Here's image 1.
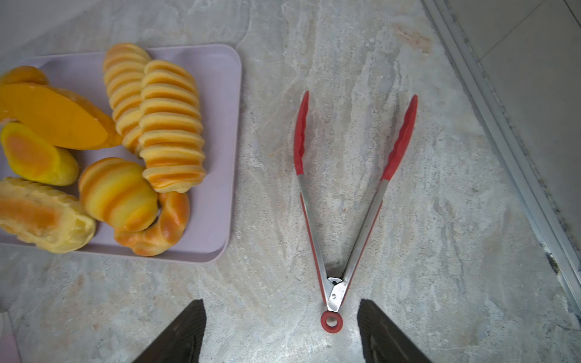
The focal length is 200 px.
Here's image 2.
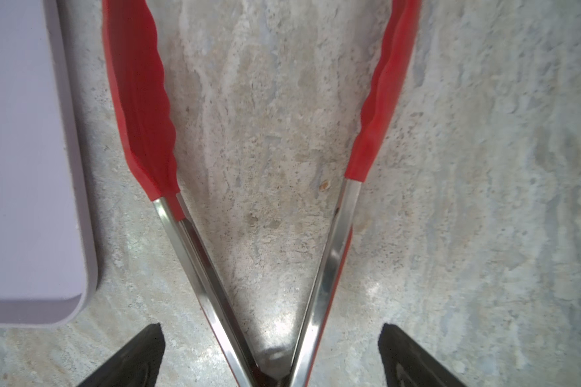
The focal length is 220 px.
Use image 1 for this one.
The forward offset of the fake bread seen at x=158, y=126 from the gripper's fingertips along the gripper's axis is 17.1 centimeters.
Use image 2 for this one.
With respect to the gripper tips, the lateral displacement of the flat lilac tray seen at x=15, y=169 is 15.5 centimeters to the left.
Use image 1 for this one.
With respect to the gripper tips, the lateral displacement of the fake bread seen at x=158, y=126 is 13.0 centimeters to the left.
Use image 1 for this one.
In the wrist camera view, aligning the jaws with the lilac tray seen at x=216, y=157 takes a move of 8.0 centimeters to the left and 0.8 centimeters up.
